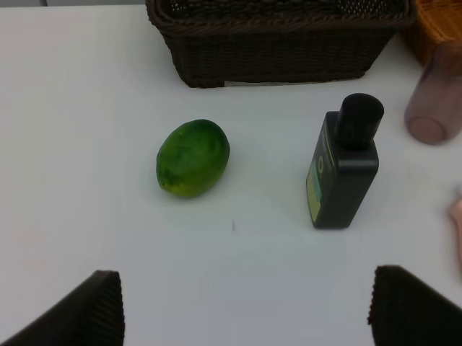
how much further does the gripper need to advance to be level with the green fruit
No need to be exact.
about 26cm
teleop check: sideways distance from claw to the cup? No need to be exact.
right: 21cm
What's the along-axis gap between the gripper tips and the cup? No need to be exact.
about 35cm
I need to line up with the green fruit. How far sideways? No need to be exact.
left: 4cm
